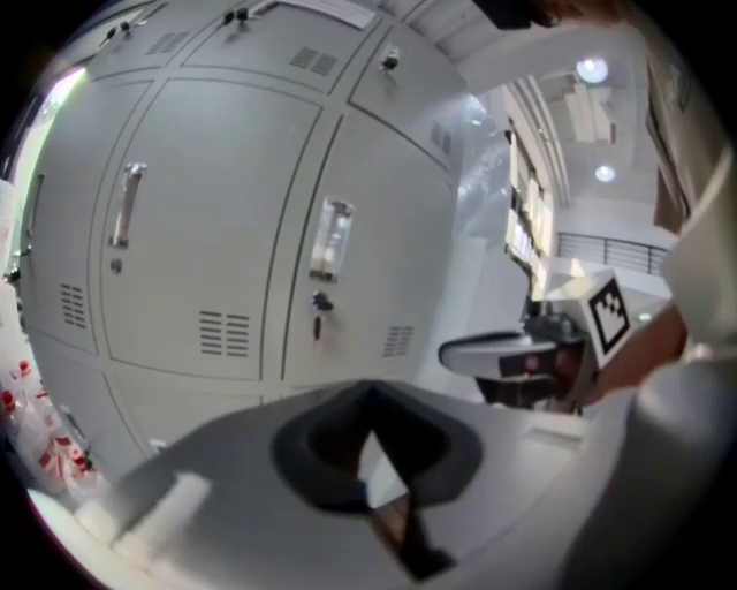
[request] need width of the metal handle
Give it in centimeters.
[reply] Around 4.4cm, I'd say.
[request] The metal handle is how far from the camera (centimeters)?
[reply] Approximately 22.5cm.
